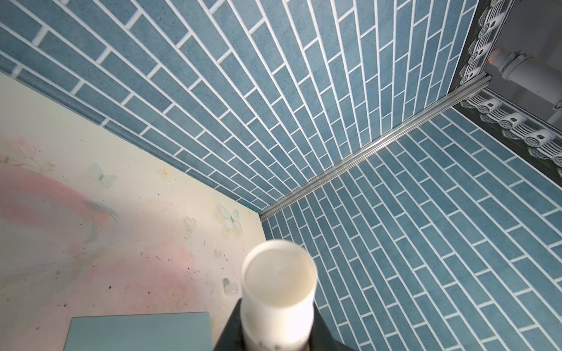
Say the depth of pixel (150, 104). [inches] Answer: Its depth is about 16.8 inches.
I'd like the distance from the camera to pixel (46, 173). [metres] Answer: It's 0.286 metres away.
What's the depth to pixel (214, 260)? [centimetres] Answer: Looks like 49.7 centimetres.
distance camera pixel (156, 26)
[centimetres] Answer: The depth is 33.6 centimetres.
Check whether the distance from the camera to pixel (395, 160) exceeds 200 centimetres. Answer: no
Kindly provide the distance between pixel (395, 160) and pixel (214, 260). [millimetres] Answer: 707 millimetres
